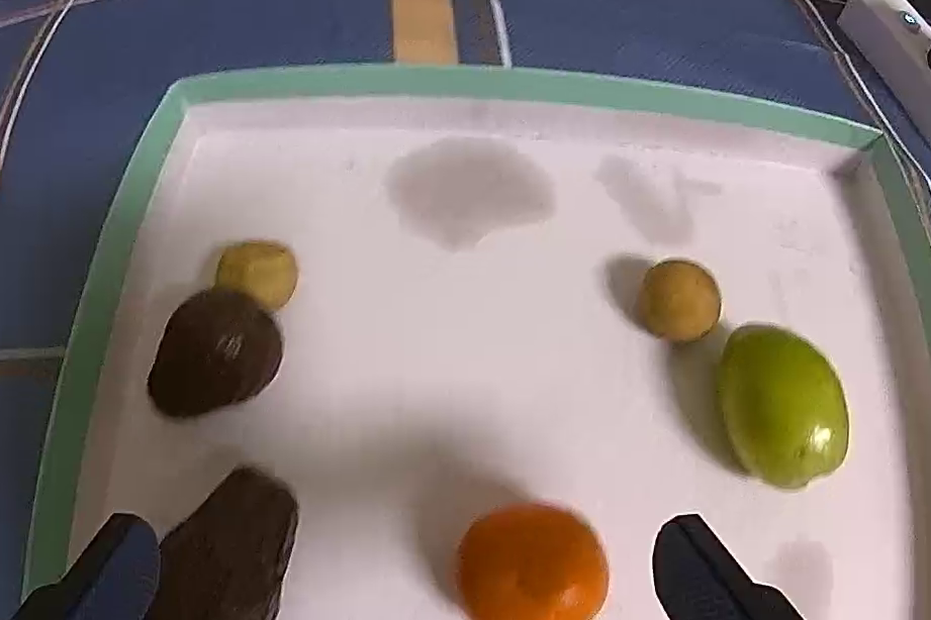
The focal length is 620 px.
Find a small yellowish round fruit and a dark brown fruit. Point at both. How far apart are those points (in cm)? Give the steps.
Small yellowish round fruit: at (256, 275), depth ≈ 18.3 cm
Dark brown fruit: at (215, 352), depth ≈ 16.3 cm
Difference in the image plane ≈ 2.4 cm
Depth difference = 18.3 − 16.3 = 2.0 cm
Distance = √(difference in the image plane² + depth difference²) = √(2.4² + 2.0²) = 3.1 cm
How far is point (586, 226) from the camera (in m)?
0.208
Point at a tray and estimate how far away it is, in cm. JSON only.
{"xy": [540, 359], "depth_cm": 18.9}
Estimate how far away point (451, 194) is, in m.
0.215
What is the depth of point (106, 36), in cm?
27.0
